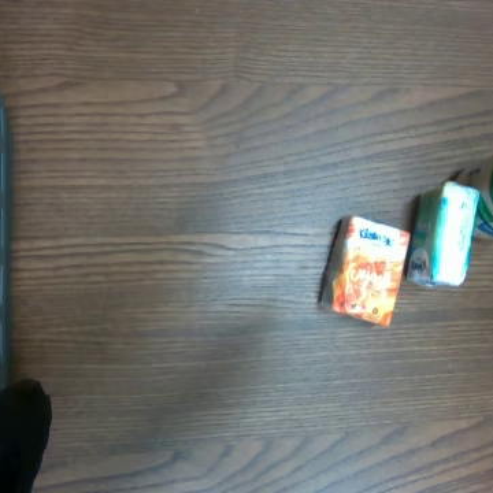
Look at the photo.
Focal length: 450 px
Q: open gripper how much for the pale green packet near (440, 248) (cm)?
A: 4.4 centimetres
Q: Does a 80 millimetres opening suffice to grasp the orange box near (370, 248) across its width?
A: Yes
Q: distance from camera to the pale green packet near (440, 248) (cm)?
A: 32.4 centimetres
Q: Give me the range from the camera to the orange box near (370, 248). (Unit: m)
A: 0.337 metres
